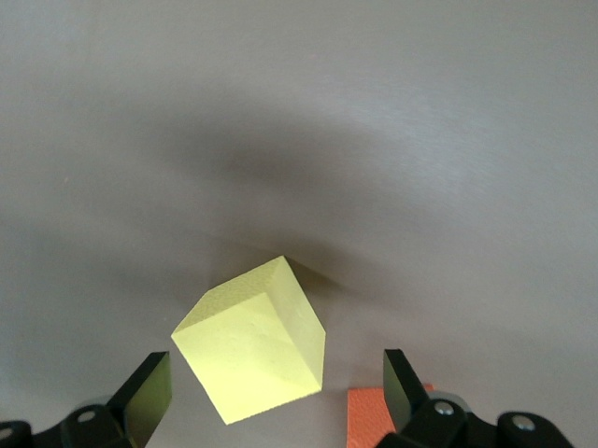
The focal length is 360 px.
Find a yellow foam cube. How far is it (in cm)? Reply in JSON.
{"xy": [252, 338], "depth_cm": 18.6}
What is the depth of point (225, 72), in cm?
21.1
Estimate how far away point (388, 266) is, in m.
0.229
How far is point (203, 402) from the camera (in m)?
0.267
